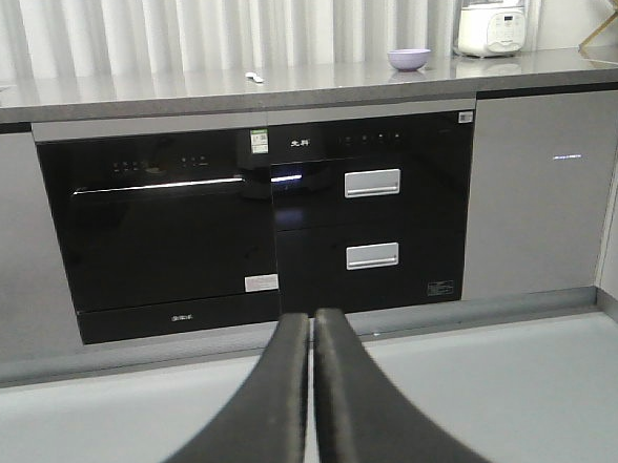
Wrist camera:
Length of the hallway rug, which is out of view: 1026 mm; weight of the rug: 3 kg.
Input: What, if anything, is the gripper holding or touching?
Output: Nothing
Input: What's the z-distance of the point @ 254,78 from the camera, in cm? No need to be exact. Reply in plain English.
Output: That's 157 centimeters.
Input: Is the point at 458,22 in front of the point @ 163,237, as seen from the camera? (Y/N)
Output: N
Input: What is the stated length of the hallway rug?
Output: 1026 mm
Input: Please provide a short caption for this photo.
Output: Kitchen counter with built-in black appliances
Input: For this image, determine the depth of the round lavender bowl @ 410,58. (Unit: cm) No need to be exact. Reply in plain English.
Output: It's 154 centimeters away.
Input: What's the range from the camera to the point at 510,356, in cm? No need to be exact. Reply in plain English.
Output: The camera is 160 centimeters from the point at 510,356.
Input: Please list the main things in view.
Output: Countertop, black appliance fronts, grey panels, bowl, white appliance, floor, dark gripper part
